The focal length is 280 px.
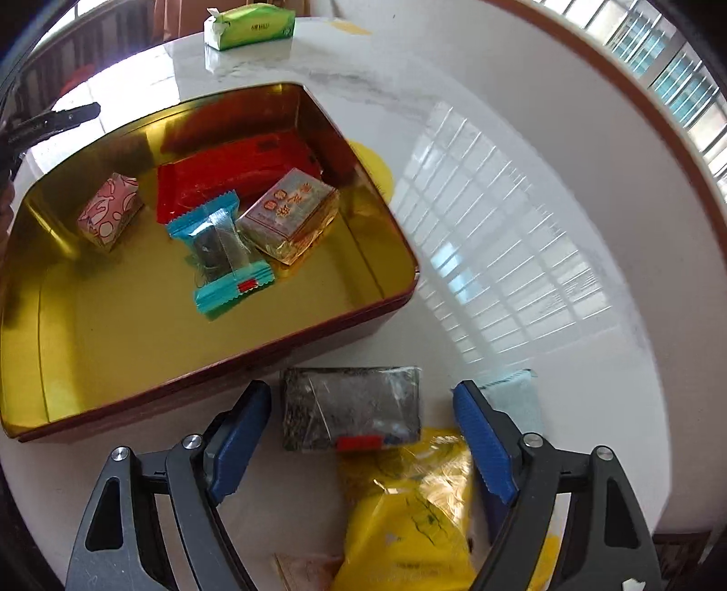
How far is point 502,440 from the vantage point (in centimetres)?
7.2

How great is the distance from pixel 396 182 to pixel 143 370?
0.21m

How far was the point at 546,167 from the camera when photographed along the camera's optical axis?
0.929 ft

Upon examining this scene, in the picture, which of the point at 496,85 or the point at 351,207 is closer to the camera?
the point at 351,207

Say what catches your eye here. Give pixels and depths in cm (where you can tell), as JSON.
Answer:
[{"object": "beige packet", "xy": [290, 213], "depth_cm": 13.4}, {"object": "silver-grey packet", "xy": [350, 414], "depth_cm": 10.6}, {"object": "red packet", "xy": [236, 174], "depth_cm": 14.8}, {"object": "pale blue packet", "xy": [514, 394], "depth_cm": 13.6}, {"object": "yellow bag", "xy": [409, 514], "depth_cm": 9.5}, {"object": "pink packet", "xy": [108, 211]}]

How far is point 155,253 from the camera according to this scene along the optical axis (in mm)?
134

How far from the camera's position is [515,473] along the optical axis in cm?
6.0

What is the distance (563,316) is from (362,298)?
0.18 m

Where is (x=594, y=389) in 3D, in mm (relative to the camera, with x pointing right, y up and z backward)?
(208, -72, -178)

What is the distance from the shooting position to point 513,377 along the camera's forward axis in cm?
14.4

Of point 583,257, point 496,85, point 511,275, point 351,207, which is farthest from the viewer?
point 496,85

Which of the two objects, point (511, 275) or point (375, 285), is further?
point (511, 275)

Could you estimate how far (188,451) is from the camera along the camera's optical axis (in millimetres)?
65

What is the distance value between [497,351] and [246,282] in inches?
6.13

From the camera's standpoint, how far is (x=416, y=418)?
11.1 cm

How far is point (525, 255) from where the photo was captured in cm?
20.4

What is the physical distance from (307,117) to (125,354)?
0.601 ft

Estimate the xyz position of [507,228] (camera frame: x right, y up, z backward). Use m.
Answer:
(0.125, 0.069, -0.210)
